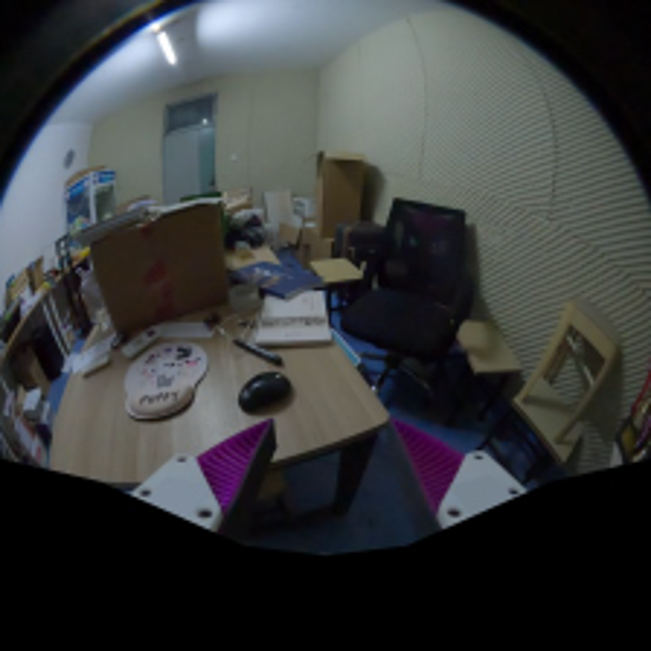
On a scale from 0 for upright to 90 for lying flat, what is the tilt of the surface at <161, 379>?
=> 88 deg
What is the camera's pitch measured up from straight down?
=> 56 deg
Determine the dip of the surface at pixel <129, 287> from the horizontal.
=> 88 deg
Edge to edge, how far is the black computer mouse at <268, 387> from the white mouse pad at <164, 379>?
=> 102 millimeters
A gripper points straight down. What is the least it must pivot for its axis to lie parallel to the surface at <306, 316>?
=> 89 deg
